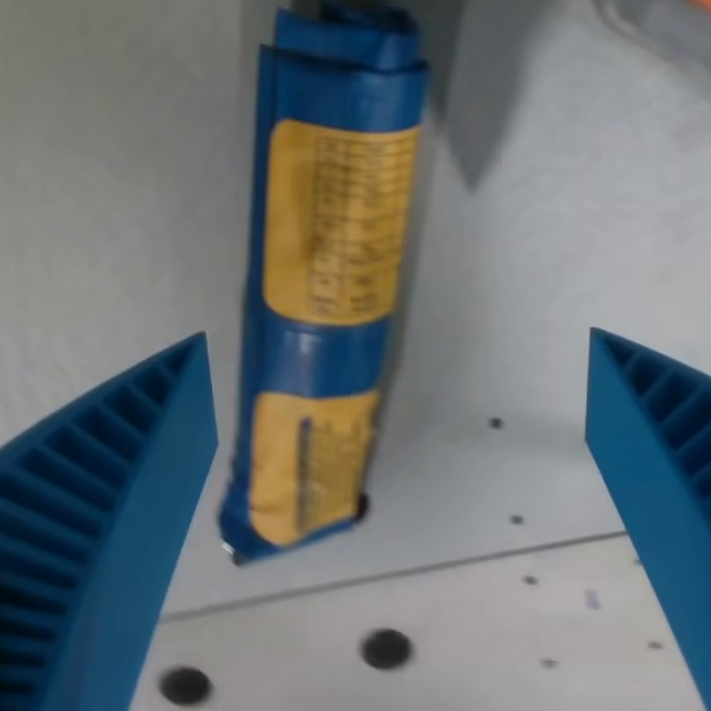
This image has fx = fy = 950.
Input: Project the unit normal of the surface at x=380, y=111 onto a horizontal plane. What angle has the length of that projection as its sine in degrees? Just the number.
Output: 14
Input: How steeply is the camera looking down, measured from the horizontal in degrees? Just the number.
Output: 62
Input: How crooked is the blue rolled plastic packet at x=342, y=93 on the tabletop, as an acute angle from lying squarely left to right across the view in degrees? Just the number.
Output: 83
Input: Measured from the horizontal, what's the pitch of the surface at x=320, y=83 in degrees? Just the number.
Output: 26
